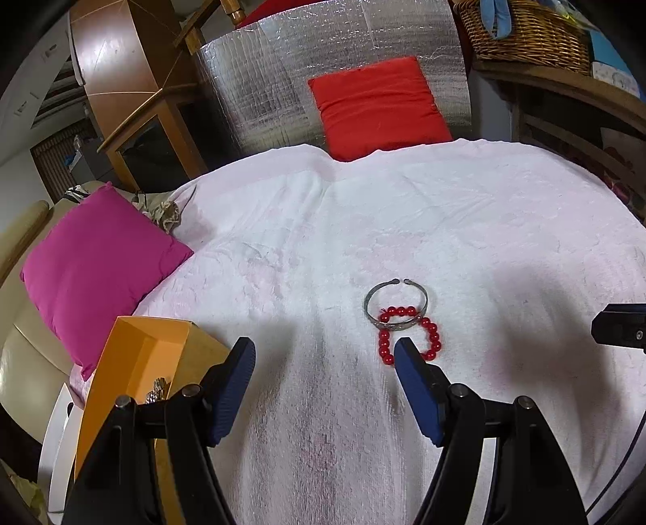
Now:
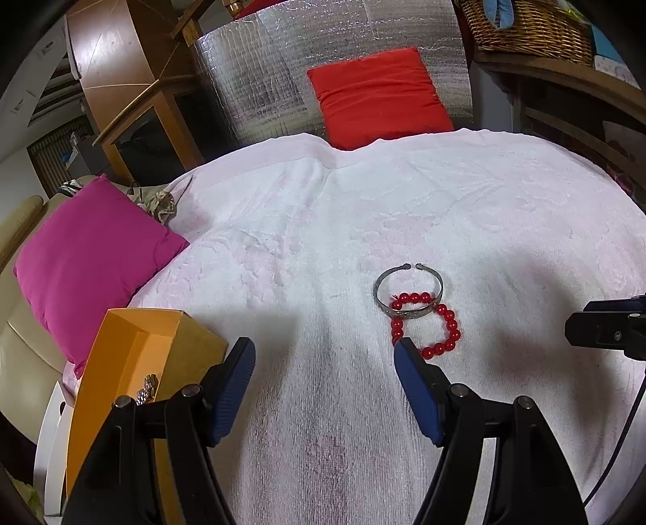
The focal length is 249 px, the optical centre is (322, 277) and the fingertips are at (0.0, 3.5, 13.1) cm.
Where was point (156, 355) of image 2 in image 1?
[165, 360]
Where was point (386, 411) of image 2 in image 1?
[371, 413]
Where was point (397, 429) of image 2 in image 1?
[380, 429]
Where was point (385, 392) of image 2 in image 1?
[371, 396]
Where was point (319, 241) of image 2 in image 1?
[315, 256]
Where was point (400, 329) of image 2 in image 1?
[387, 340]
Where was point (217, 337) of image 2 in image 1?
[221, 345]
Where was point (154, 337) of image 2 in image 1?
[162, 343]
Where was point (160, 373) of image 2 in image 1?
[170, 377]
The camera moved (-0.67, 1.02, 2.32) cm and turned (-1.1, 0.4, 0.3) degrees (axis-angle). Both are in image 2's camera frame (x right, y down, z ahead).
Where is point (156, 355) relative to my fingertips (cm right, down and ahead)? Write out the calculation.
In image 1: (165, 360)
Lens distortion: too large to triangulate
Depth ≈ 24.4 cm
Right of the camera ≈ -20.4 cm
Down from the camera ≈ 9.6 cm
Offset = (right, down, depth) - fingertips = (-20.4, 9.6, 24.4) - (0.0, 3.5, 13.1) = (-20.4, 6.1, 11.3) cm
Is that point where the fingertips would close? no
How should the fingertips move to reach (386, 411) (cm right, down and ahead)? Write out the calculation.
In image 1: (371, 413)
Lens distortion: too large to triangulate
Depth ≈ 15.0 cm
Right of the camera ≈ 4.4 cm
Down from the camera ≈ 9.3 cm
Offset = (right, down, depth) - fingertips = (4.4, 9.3, 15.0) - (0.0, 3.5, 13.1) = (4.4, 5.8, 1.9) cm
Is that point where the fingertips would close? no
